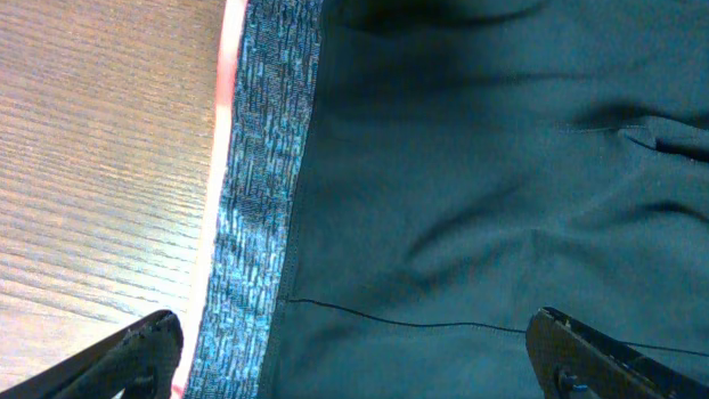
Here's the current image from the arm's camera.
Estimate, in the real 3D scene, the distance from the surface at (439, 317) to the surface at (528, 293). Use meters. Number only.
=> 0.058
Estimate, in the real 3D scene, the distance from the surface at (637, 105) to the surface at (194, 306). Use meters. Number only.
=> 0.285
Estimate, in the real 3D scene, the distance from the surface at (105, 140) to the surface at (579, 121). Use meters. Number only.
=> 0.263
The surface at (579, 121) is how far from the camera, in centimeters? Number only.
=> 21.9
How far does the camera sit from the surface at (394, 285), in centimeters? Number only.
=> 21.1
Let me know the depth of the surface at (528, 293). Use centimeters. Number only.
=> 22.4
